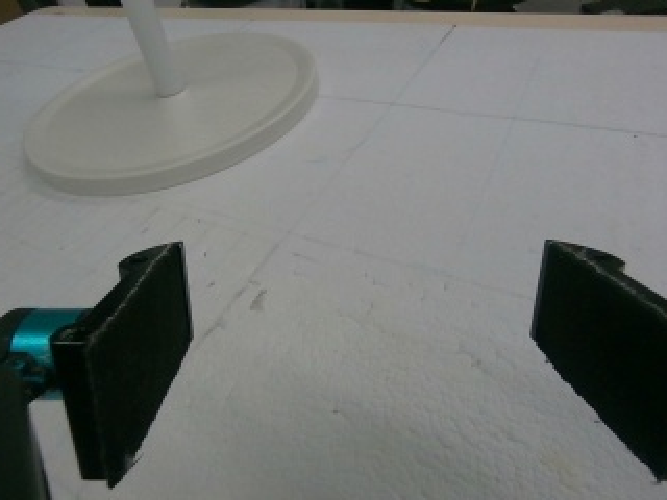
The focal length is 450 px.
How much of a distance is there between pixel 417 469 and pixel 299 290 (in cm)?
8.0

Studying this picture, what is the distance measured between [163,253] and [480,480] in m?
0.103

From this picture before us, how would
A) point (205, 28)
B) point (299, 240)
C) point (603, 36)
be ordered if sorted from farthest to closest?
point (205, 28), point (603, 36), point (299, 240)

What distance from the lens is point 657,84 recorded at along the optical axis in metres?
0.257

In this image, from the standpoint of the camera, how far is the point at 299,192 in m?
0.229

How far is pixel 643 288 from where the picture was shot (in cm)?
7.9

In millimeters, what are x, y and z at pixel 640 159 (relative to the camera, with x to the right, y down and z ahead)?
(141, -42, 213)

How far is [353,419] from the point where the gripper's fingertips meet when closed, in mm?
55

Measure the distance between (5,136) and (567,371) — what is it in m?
0.395

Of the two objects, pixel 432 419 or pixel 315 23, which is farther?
pixel 315 23

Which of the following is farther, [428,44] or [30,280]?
[428,44]

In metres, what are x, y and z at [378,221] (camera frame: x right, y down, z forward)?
(0.020, -0.013, 0.205)

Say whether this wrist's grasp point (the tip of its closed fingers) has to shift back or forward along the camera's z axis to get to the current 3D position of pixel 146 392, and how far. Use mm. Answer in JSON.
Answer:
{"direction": "back", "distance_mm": 37}

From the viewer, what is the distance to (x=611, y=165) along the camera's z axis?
0.212 meters

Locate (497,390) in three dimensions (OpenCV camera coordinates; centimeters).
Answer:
(5.0, 4.4, 14.2)

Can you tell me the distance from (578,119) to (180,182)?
0.708 ft

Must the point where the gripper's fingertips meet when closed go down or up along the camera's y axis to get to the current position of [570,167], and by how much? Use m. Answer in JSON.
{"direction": "up", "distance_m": 0.045}

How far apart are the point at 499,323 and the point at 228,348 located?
9.7 centimetres

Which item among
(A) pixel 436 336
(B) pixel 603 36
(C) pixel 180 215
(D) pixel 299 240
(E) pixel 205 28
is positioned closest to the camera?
(A) pixel 436 336

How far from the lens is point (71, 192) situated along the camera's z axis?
25.8 centimetres

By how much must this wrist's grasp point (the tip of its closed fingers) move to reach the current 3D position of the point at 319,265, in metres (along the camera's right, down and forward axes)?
(-0.010, 0.000, 0.078)

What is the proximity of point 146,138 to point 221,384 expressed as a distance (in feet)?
0.585

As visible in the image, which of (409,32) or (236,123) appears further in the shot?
(409,32)

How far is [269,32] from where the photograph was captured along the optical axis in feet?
1.337

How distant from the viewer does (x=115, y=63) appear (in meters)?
0.371

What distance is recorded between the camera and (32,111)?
35.7cm

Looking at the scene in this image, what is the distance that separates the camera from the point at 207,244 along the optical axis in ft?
0.687
